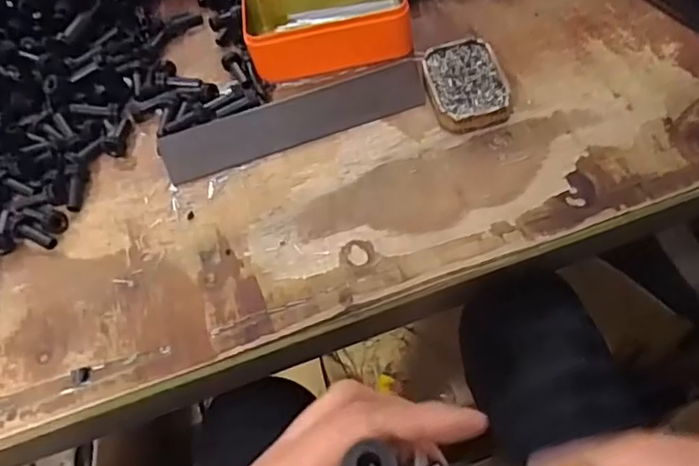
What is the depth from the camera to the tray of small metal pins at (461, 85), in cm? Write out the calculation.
Edges: (455, 40), (481, 128)
Actual size across the line of sight ≈ 7.6 cm
Apparent size = sqrt((481 - 455)^2 + (128 - 40)^2) = 92 px
Focal length ≈ 610 px
Depth = focal length * actual size / apparent size = 610 * 7.6 / 92 = 50.4 cm
